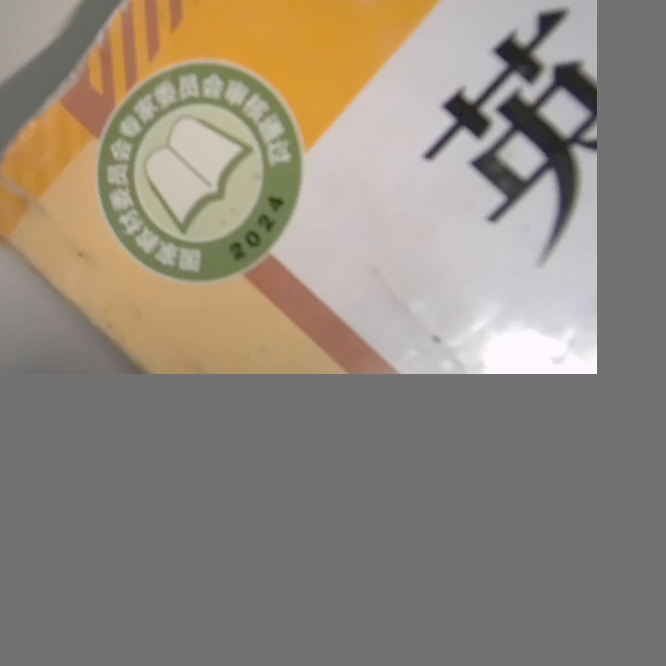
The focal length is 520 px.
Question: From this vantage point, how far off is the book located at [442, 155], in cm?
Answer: approximately 7.9cm

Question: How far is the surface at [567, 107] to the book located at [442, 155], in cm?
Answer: approximately 1.5cm

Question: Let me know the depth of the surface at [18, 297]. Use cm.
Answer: approximately 8.3cm

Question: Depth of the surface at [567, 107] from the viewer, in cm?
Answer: approximately 8.0cm

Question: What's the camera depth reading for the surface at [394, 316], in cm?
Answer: approximately 8.0cm

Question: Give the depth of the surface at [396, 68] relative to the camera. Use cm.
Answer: approximately 7.7cm

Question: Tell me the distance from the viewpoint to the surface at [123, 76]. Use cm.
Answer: approximately 7.5cm

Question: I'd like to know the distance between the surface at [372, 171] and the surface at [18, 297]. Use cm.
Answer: approximately 6.2cm

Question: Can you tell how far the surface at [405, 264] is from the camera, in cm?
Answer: approximately 8.0cm

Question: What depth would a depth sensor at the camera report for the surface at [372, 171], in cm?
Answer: approximately 7.8cm

